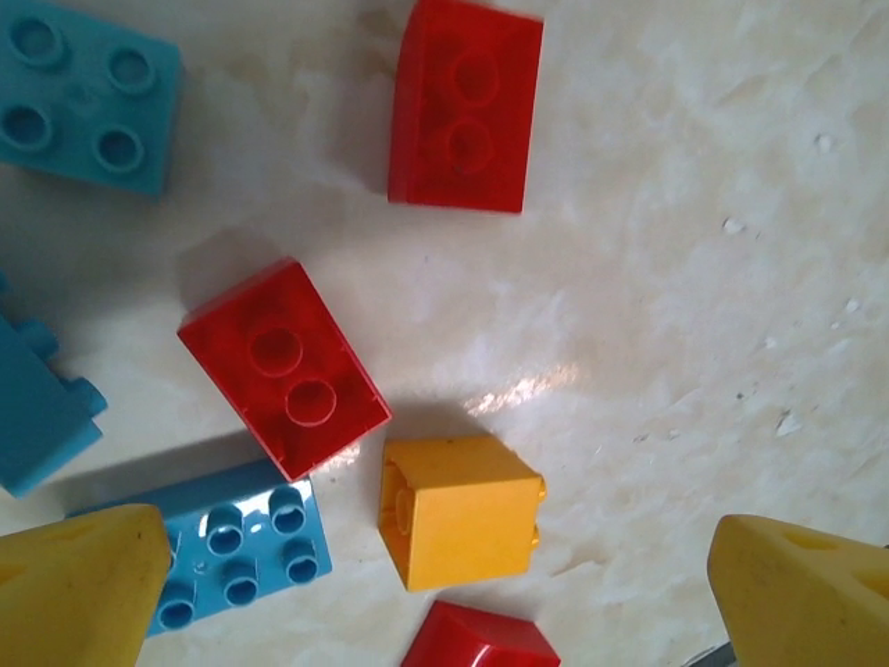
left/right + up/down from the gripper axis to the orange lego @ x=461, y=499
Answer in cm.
1 centimeter to the right, 3 centimeters down.

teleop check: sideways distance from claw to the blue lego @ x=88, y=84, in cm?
7 centimeters to the left.

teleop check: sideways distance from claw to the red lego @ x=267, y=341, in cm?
4 centimeters to the left.

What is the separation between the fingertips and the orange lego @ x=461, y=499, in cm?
6 centimeters.

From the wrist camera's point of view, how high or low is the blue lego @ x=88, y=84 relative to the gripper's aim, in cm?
7 centimeters up.

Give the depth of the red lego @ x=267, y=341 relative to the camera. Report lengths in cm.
13 centimeters.

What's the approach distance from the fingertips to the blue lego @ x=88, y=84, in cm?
5 centimeters.

